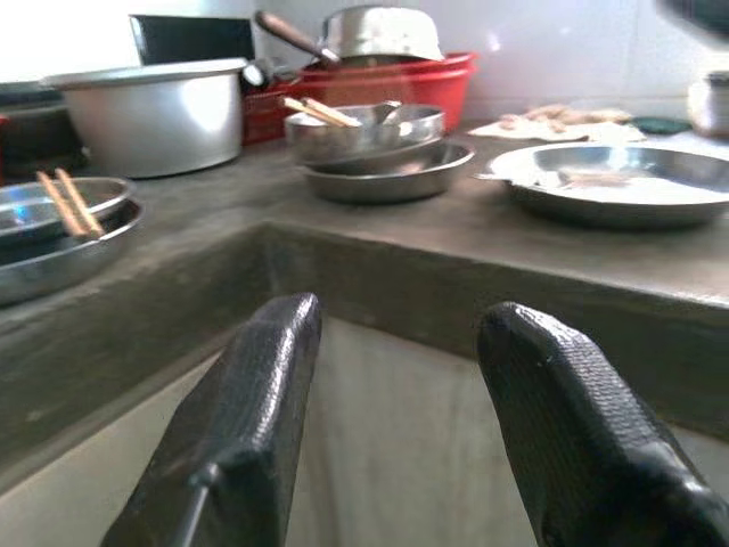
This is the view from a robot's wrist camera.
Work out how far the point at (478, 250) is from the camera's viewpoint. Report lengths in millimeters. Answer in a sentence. The depth of the point at (478, 250) is 305 millimeters.
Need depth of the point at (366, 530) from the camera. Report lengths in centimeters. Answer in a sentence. From where the picture was taken, the point at (366, 530) is about 57.0 centimeters away.
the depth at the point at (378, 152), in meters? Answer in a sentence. From the lens, the point at (378, 152) is about 0.398 meters away.
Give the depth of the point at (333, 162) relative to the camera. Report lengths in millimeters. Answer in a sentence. In this image, the depth of the point at (333, 162) is roughly 403 millimeters.
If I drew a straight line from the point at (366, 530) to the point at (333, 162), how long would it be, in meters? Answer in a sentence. Going straight from the point at (366, 530) to the point at (333, 162) covers 0.447 meters.
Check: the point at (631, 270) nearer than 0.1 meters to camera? Nope
